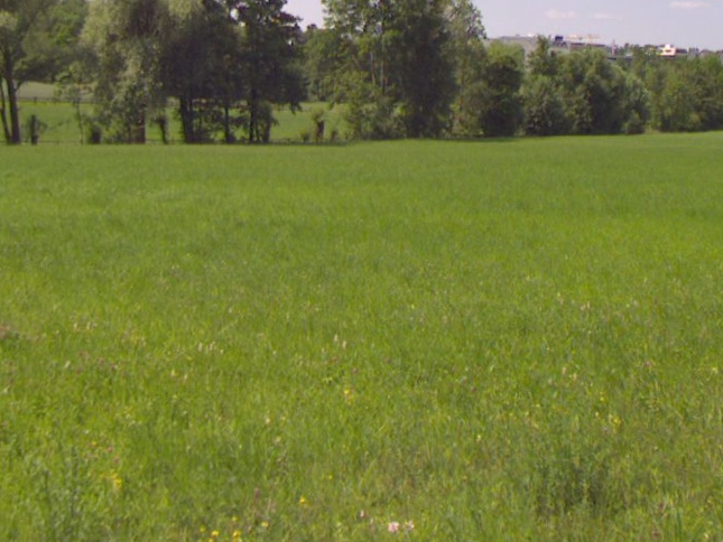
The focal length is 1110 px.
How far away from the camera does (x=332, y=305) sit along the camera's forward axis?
9.32 metres

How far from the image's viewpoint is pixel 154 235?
603 inches

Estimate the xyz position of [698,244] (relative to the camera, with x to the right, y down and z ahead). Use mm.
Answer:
(4682, -402, 16176)

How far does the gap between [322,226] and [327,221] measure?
574 millimetres

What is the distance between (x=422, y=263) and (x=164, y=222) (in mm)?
6232

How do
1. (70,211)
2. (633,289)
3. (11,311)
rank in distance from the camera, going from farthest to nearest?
1. (70,211)
2. (633,289)
3. (11,311)

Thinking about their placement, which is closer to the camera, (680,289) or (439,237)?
(680,289)

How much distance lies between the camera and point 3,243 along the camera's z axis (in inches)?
558

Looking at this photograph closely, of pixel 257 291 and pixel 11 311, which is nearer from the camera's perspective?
pixel 11 311

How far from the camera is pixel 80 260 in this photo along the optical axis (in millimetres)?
13114

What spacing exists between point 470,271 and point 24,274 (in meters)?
4.88

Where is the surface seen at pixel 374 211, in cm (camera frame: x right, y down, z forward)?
(23, -109, 2075)

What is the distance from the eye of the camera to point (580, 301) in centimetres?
1030

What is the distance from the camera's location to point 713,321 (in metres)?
8.73

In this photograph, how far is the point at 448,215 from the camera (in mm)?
20709

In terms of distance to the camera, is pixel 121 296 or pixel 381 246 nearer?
pixel 121 296

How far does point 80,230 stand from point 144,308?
22.6ft

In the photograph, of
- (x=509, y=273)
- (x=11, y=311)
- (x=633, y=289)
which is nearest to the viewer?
(x=11, y=311)

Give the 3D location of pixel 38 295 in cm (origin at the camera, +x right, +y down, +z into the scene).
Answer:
(-301, 22, 1021)

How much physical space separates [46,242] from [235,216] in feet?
15.5

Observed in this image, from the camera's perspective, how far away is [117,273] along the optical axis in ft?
38.7

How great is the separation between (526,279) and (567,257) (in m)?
2.84

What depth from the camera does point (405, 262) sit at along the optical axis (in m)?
12.7
